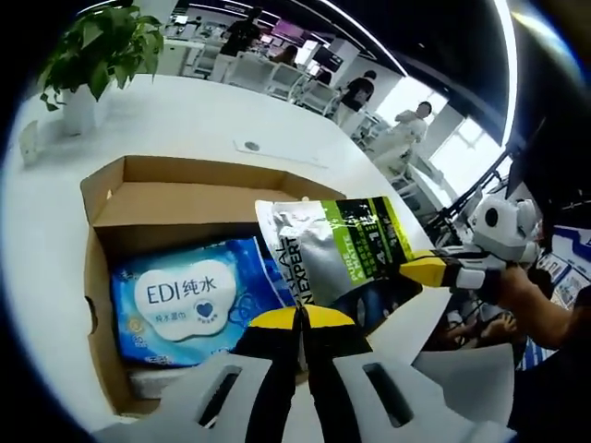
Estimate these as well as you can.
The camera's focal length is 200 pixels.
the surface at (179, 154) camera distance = 31 centimeters
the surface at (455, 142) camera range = 340 centimeters
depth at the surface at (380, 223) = 18 centimeters
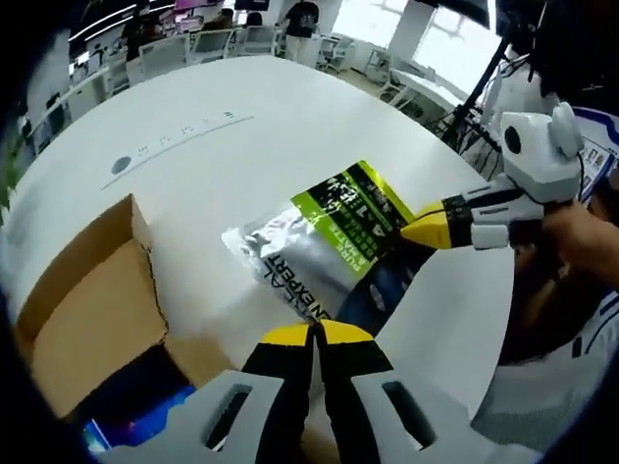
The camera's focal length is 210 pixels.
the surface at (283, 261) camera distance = 13 centimeters
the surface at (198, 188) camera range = 22 centimeters
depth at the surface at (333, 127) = 35 centimeters
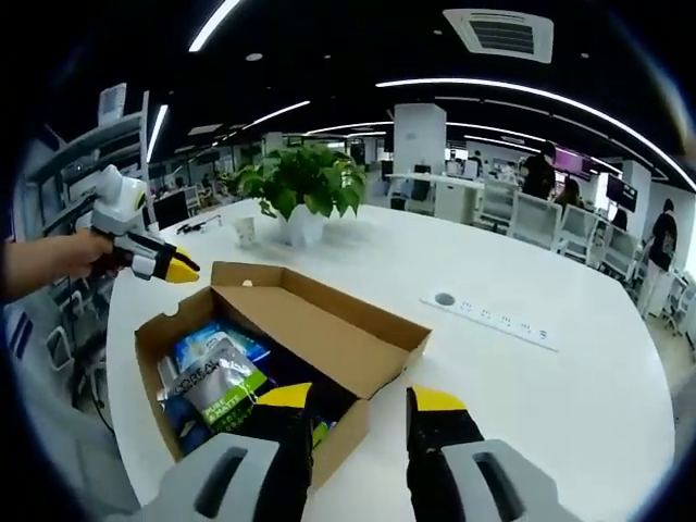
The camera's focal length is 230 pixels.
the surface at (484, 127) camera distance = 446 centimeters
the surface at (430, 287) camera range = 46 centimeters
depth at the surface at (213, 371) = 19 centimeters
